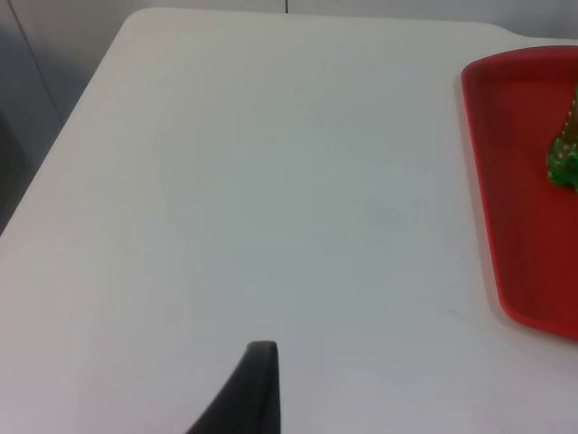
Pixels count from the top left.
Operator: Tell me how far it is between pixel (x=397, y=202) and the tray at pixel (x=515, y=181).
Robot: Roughly 12.0 centimeters in a straight line.
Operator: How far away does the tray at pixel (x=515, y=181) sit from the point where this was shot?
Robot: Somewhere near 54.2 centimeters.
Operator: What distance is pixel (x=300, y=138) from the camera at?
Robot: It's 58.4 centimeters away.
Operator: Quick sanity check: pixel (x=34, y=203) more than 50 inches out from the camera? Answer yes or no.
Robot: No
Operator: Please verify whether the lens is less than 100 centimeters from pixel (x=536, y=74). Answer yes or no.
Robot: Yes
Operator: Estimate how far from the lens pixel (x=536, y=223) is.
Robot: About 50.7 centimeters.
